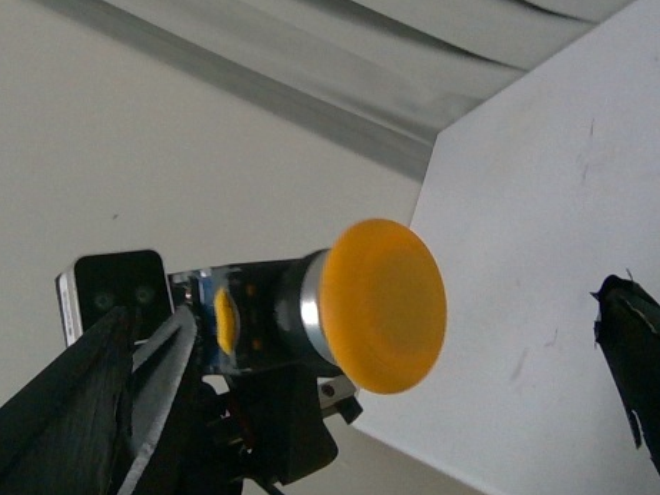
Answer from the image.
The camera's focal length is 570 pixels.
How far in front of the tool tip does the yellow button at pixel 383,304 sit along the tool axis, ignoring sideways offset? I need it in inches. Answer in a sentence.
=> Looking down the gripper's axis, the fingertips are behind the yellow button at pixel 383,304 by 0.6 in.
